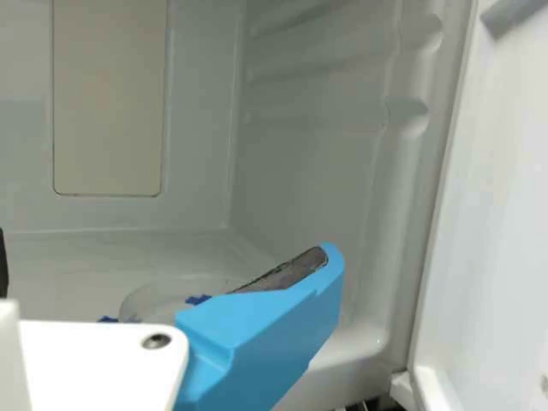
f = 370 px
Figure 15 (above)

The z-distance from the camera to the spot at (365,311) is 24.0 centimeters.
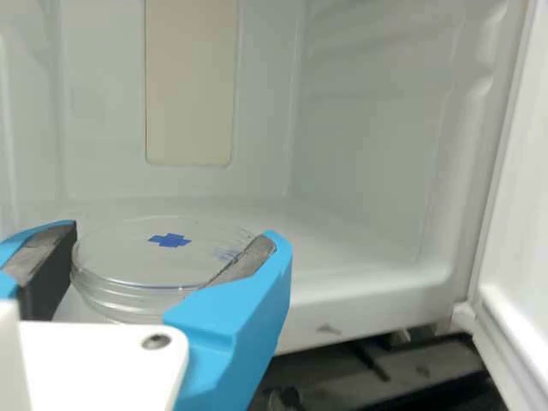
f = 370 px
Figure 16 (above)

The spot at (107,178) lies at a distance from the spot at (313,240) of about 24.5 centimeters.
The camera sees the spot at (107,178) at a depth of 41.5 centimeters.
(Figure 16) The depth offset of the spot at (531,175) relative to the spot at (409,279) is -5.3 centimeters.
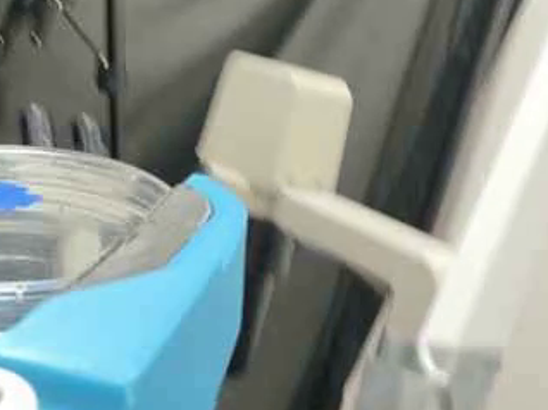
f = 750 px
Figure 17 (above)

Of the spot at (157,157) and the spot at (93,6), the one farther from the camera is the spot at (157,157).
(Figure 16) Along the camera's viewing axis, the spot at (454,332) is 27.7 centimeters out.
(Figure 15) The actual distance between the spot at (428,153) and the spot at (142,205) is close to 29.9 centimeters.
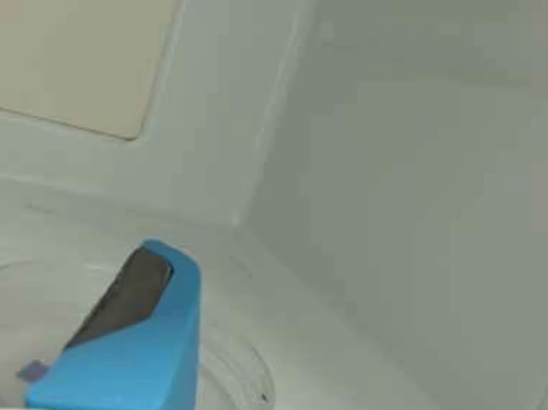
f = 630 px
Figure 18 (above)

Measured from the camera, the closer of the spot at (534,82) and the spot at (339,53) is the spot at (534,82).
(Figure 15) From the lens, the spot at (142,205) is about 39.8 centimeters away.
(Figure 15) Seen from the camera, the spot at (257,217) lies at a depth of 37.8 centimeters.
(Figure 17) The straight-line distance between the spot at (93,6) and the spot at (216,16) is 18.0 centimeters.
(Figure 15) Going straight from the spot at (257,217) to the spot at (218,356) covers 30.7 centimeters.
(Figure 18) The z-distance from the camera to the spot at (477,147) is 24.4 centimeters.
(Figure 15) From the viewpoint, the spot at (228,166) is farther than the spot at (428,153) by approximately 22.3 centimeters.
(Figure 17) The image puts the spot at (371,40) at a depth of 105.6 centimeters.
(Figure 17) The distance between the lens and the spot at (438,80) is 106.4 centimeters.
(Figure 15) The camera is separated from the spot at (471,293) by 16.5 centimeters.
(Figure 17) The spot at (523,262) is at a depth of 35.6 centimeters.
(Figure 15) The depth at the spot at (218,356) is 7.1 centimeters.
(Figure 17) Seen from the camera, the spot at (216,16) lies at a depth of 94.9 centimeters.
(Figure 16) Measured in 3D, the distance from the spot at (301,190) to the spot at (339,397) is 27.8 centimeters.
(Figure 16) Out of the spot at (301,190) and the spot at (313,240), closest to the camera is the spot at (313,240).
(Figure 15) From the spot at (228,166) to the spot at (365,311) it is 24.7 centimeters.
